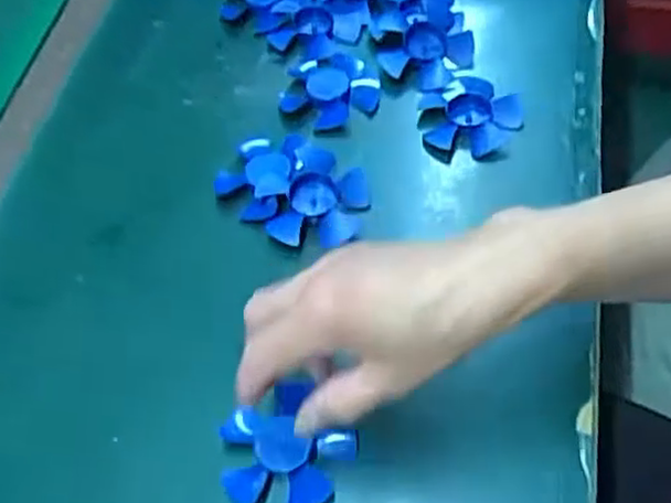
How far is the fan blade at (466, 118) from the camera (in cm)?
54.0
